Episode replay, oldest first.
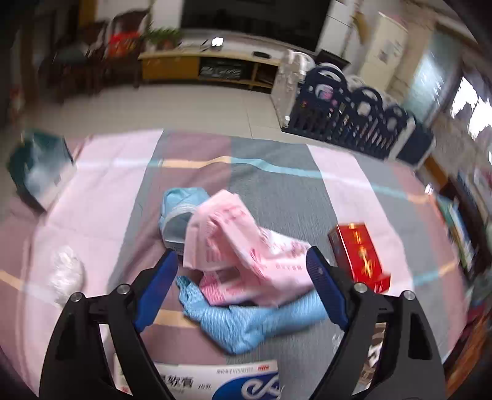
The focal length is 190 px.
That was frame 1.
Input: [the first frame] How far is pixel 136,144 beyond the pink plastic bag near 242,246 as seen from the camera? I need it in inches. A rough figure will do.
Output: 5
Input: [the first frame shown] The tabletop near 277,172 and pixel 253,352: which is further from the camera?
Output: tabletop near 277,172
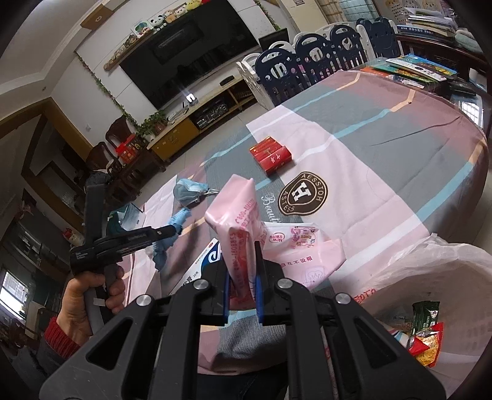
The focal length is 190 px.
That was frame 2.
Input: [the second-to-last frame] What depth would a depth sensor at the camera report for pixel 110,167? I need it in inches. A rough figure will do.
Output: 9
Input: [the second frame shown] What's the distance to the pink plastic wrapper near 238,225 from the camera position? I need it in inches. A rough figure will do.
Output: 3
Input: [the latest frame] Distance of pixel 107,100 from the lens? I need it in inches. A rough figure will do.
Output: 77
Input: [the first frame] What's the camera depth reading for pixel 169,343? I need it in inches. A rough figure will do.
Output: 5
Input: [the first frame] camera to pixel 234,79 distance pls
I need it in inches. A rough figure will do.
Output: 68
